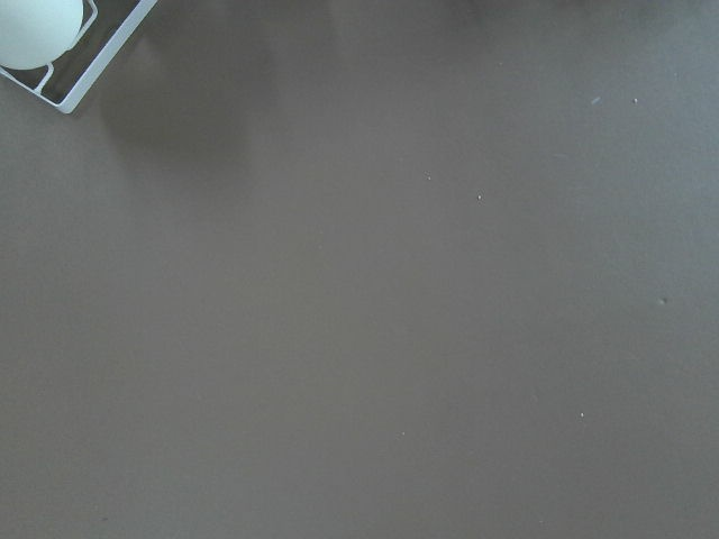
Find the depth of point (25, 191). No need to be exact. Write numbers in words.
forty-one centimetres
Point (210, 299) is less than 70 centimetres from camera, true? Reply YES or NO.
YES
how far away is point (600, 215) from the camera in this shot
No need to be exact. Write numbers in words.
forty-one centimetres
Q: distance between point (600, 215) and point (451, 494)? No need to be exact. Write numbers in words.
twenty-four centimetres
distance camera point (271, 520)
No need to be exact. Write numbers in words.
thirty-seven centimetres
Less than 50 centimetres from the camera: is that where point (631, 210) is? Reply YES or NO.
YES
